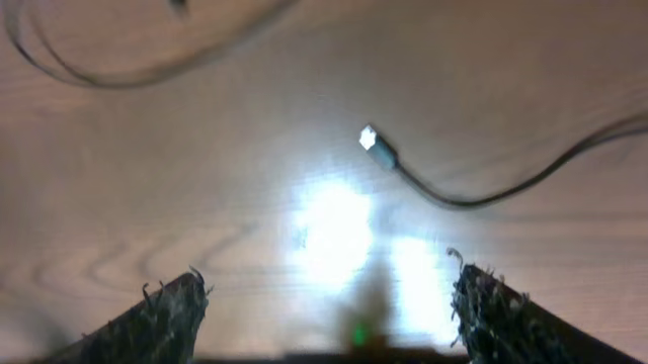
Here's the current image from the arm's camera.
Input: What's the camera depth reading for the spot at x=294, y=120 (inches)? Roughly is fine. Say it as you would aloud.
Output: Twelve inches
Input: How far is the spot at x=294, y=120 located from the spot at x=183, y=221 (inches)? Roughly is fine. Say it as you would aloud.
Output: Eight inches
Input: the spot at x=406, y=247 further than 10 inches from cam
Return a boolean.
Output: True
Input: Camera-to-spot at x=183, y=221 range (inches)? Roughly is fine. Say it as you would aloud.
Output: Fifteen inches
Input: Which of the spot at x=93, y=212 and the spot at x=390, y=93 is the camera farther from?
Output: The spot at x=93, y=212
Input: How far off is the spot at x=453, y=348 from whoever took this picture (inches)? Roughly is fine. Say it as you would aloud.
Output: Fifteen inches
